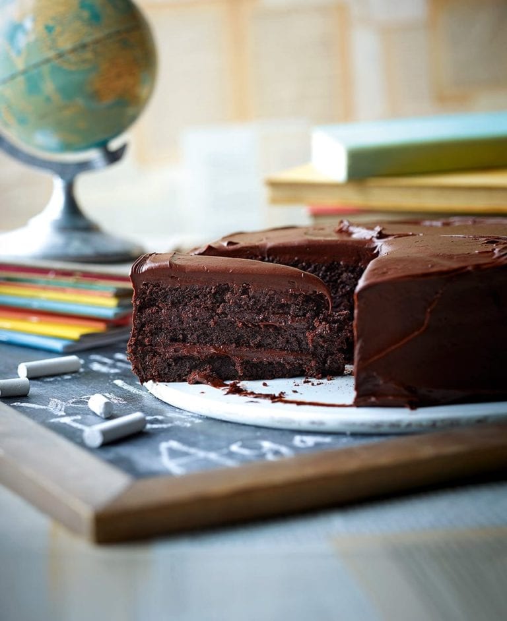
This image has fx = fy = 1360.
(1) What is the depth value of the white chalk stick near (113, 430) (centimeters)? Roughly is fine.
Solution: 66 cm
(2) How far should the jaws open to grab the white chalk stick near (113, 430) (centimeters)? Roughly is fine.
Solution: 1 cm
